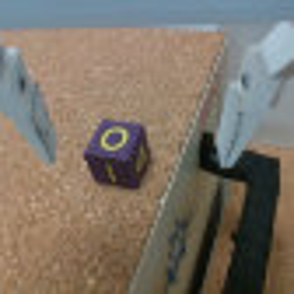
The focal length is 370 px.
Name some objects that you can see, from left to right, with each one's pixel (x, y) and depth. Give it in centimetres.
1. purple cube: [117, 152], 25.0 cm
2. black plastic bracket: [253, 236], 30.1 cm

